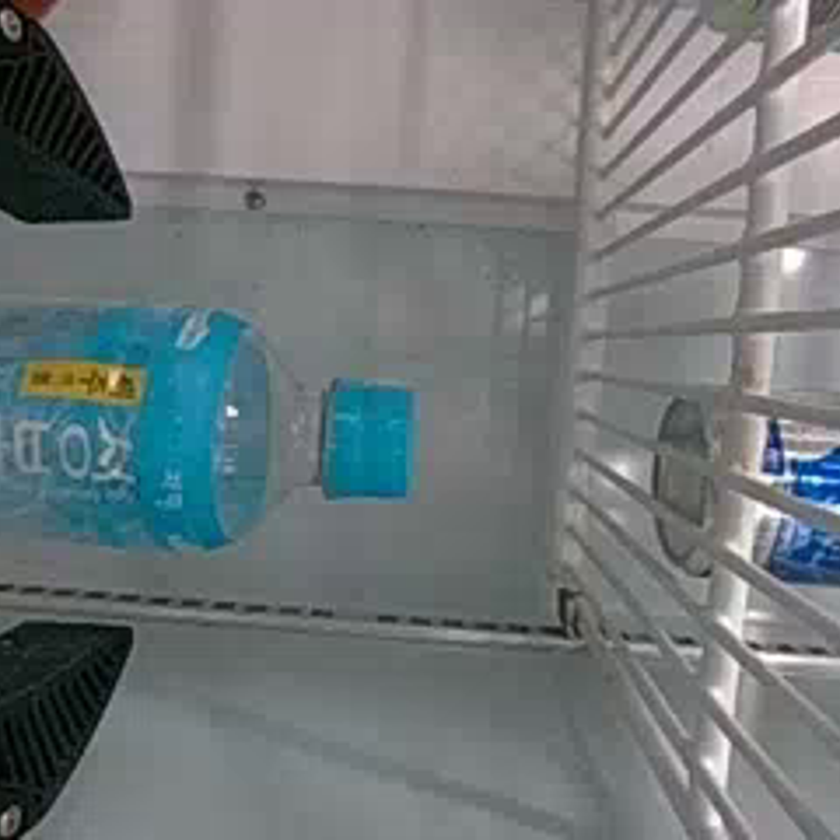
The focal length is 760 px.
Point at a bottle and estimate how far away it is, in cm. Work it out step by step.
Pixel: (117, 428)
Edges: (83, 542), (98, 304)
Apparent size = √((98 - 83)² + (542 - 304)²) = 238 px
Actual size ≈ 5.9 cm
Distance = focal length × actual size / apparent size = 760 × 5.9 / 238 = 18.8 cm
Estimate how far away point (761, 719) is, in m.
0.266
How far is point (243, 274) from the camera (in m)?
0.343
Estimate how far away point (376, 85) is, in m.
0.329
